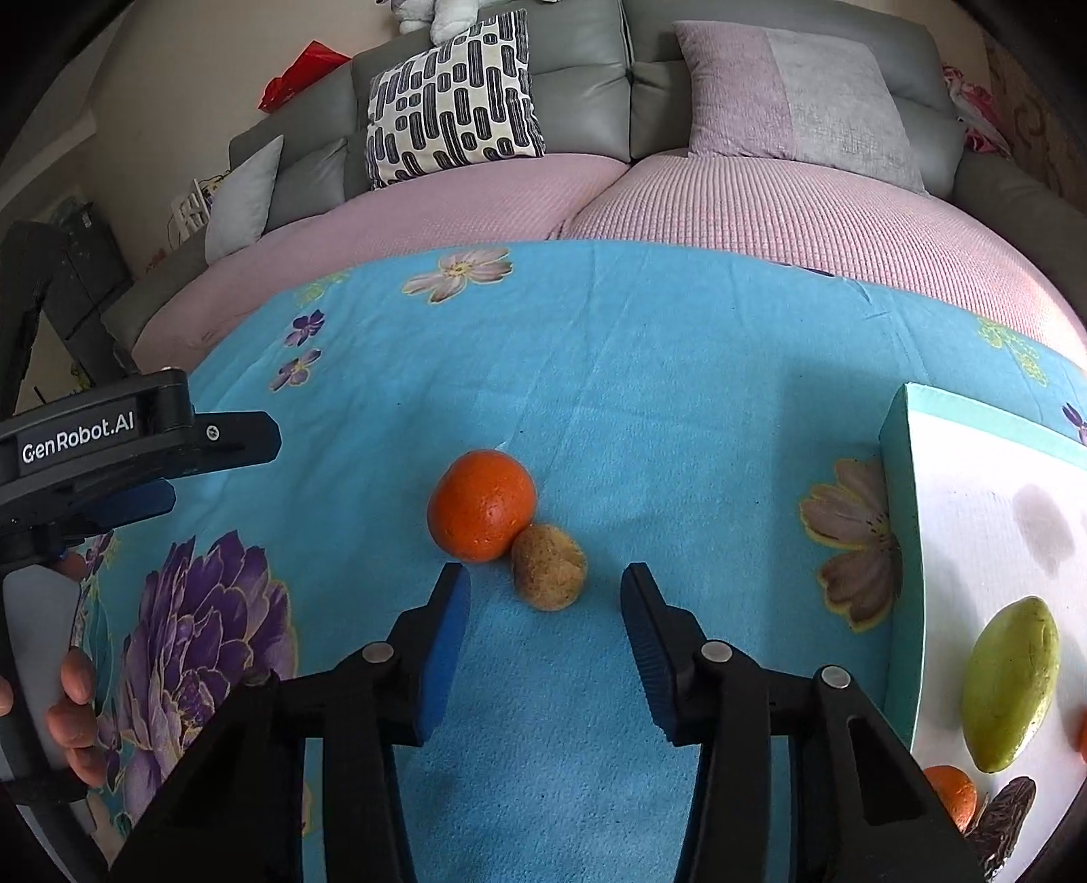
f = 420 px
1. Is the small brown fruit at 549,566 farther from or closer to the camera than the blue flowered cloth at 646,408? State which.
closer
2. To get the blue flowered cloth at 646,408 onto the small brown fruit at 549,566, is the required image direction down or up?
down
3. Is the small brown fruit at 549,566 slimmer than 0.01m? (Y/N)
N
